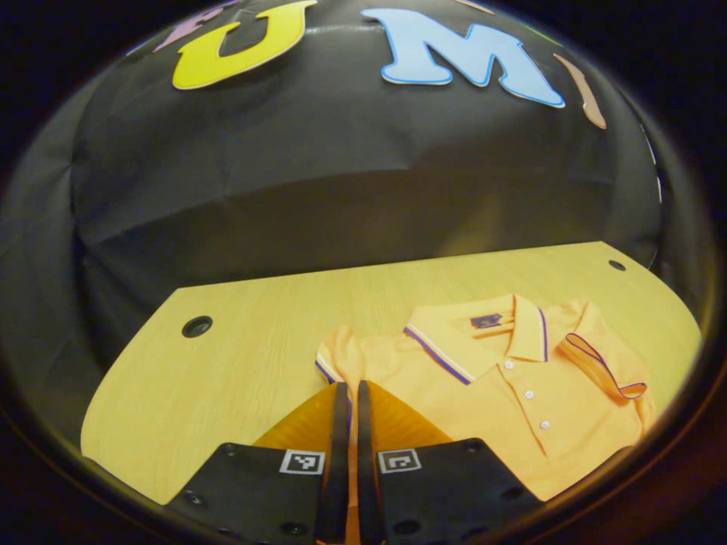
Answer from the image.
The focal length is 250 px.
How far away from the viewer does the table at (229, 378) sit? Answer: about 0.262 meters
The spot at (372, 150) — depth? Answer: about 0.355 meters
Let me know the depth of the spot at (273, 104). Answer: about 0.287 meters
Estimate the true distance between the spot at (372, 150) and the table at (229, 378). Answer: about 0.451 meters
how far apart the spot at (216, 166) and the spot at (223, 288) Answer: about 0.303 meters
